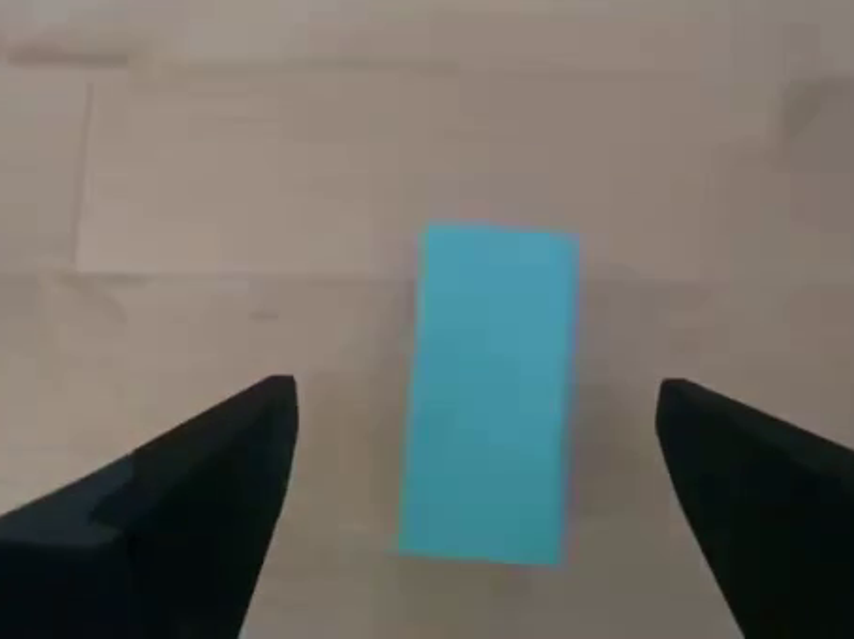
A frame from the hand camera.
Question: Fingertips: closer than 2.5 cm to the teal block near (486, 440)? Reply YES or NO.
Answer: YES

